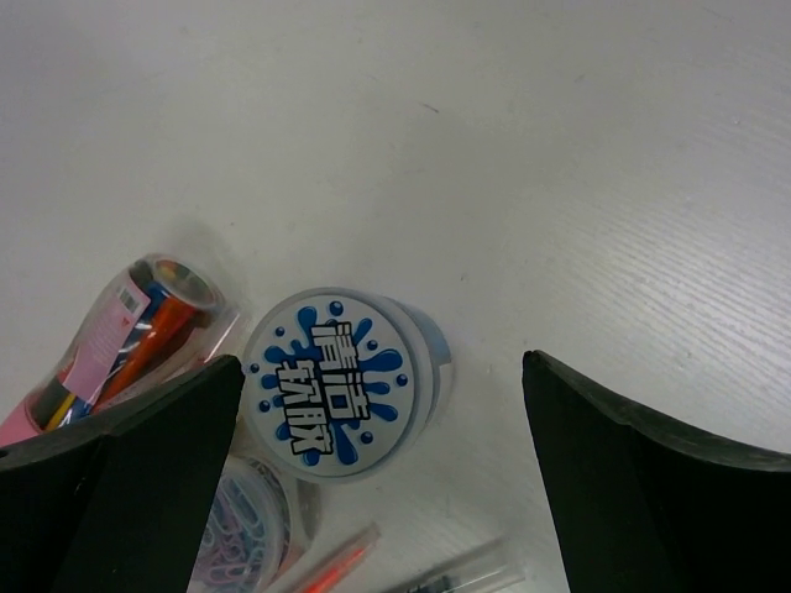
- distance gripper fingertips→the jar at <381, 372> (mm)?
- 5 millimeters
